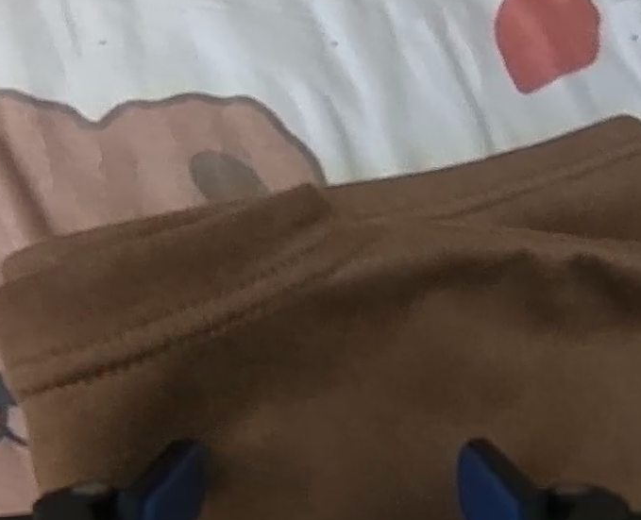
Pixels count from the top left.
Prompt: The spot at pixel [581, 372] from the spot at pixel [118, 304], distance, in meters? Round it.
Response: 0.14 m

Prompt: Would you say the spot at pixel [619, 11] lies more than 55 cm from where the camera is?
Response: No

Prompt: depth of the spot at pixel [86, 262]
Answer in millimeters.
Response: 151 mm

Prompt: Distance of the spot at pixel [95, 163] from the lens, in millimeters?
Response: 198 mm

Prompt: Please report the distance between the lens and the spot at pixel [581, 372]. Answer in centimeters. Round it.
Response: 21 cm

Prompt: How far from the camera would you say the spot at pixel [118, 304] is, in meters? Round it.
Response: 0.15 m

